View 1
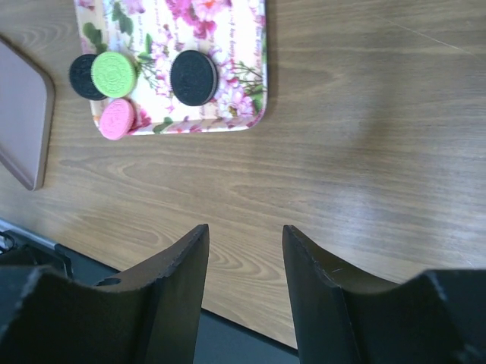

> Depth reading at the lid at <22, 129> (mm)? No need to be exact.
438 mm
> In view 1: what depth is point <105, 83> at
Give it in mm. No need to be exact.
297 mm
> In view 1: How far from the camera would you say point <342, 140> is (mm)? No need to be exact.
218 mm
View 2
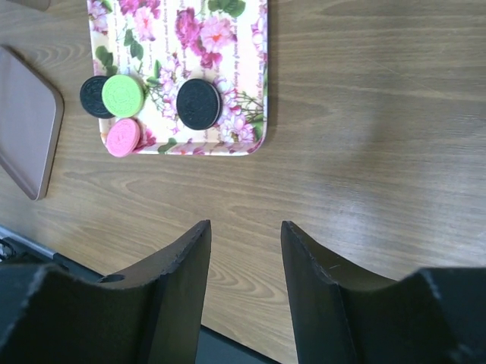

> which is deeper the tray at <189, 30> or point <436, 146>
the tray at <189, 30>
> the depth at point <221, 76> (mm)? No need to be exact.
266 mm
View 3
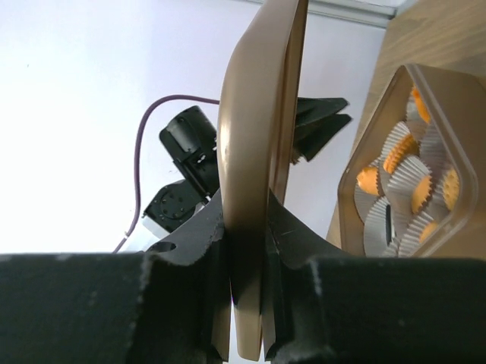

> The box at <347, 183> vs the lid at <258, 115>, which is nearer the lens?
the lid
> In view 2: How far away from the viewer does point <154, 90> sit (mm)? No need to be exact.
307 mm
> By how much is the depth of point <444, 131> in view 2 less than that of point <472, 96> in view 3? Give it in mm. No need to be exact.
101 mm
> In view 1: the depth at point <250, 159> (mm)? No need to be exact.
260 mm
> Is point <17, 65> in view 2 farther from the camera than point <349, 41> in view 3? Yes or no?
no
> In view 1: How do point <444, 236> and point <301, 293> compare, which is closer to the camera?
point <301, 293>
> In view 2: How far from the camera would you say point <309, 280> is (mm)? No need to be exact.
87 mm
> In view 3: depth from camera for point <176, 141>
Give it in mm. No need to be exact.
386 mm
